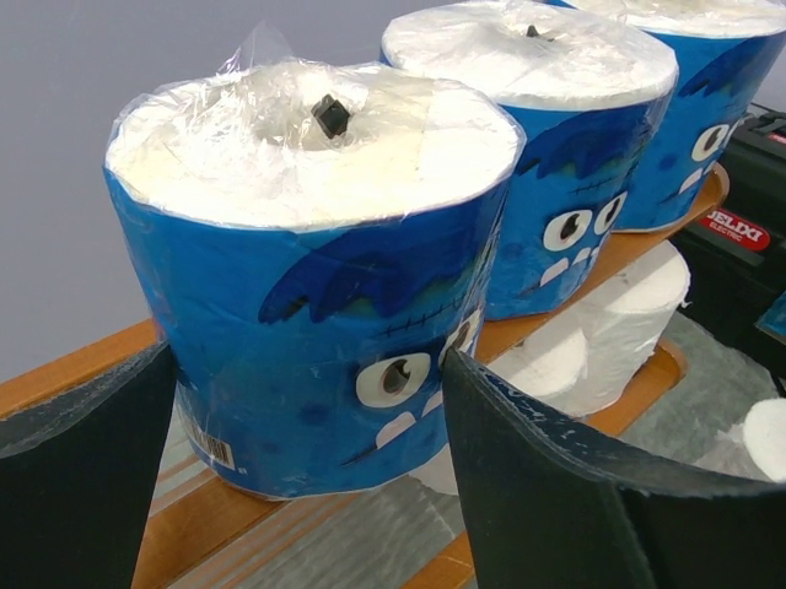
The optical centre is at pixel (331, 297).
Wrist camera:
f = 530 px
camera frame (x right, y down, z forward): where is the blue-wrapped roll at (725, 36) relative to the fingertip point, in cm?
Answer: 16.8, -12.5, 6.6
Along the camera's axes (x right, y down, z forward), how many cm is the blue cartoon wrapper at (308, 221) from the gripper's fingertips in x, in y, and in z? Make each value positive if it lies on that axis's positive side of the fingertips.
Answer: 0.2, -3.1, -5.3
